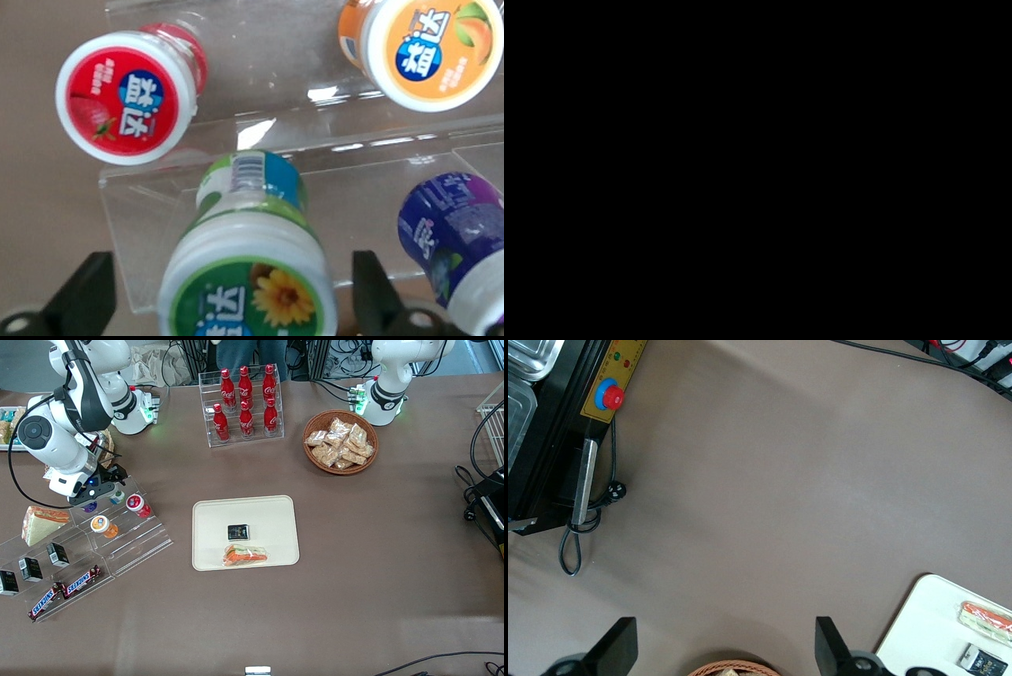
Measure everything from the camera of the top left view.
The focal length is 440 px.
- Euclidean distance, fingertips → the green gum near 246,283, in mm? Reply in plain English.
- Looks like 30 mm.
